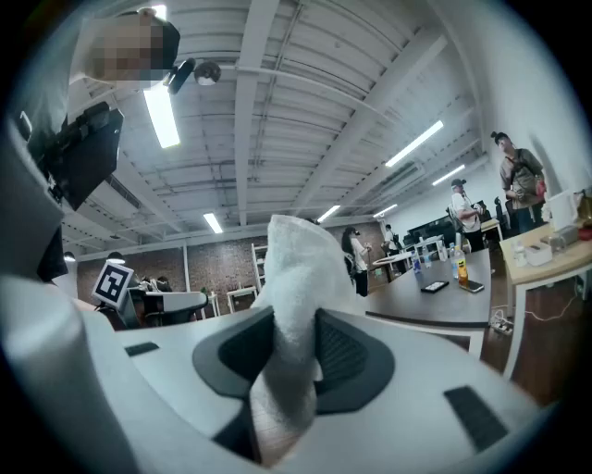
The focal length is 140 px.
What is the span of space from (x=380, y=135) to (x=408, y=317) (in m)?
3.069

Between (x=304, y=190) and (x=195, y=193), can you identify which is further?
(x=304, y=190)

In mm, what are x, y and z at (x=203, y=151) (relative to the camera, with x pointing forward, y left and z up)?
(1723, 1424, 1291)

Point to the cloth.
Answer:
(291, 305)

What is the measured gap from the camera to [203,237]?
414.1 cm

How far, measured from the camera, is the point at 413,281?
0.890 meters

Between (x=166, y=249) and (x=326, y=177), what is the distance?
17.181ft

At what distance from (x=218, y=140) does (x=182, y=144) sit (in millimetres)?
545

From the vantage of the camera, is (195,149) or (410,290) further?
(195,149)

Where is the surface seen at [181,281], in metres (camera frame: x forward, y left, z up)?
(3.514, 3.546, -1.456)

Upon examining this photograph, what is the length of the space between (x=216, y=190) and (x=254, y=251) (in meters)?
2.031

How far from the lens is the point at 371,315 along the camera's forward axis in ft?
2.328

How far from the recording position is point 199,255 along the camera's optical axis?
3.961m

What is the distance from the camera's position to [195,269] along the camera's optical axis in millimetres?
3806

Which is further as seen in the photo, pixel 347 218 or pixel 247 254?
pixel 347 218

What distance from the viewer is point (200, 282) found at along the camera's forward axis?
3.745 meters

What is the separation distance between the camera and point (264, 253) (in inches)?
172.36

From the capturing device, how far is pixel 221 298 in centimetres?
383.2
